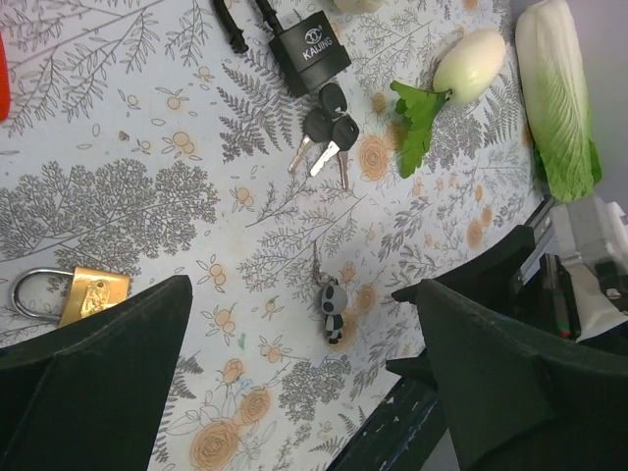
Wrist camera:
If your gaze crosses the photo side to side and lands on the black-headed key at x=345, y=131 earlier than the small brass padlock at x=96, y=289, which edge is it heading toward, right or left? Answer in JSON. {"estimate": "left"}
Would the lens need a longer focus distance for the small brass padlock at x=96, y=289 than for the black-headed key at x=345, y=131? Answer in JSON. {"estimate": "no"}
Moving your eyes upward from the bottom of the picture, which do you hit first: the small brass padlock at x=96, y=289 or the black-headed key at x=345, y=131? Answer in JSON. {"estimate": "the small brass padlock"}
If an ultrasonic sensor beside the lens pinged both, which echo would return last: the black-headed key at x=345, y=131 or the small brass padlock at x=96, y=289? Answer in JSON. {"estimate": "the black-headed key"}
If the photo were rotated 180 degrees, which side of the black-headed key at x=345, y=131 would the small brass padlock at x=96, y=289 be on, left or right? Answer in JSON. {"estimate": "right"}
